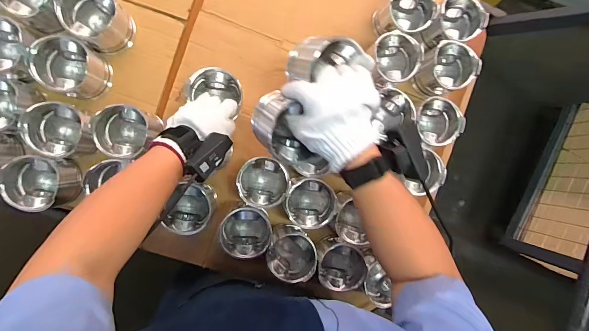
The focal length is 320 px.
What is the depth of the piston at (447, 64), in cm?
60.5
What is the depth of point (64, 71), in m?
0.49
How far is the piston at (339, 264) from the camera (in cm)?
58.9
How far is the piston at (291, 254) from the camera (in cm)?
57.8
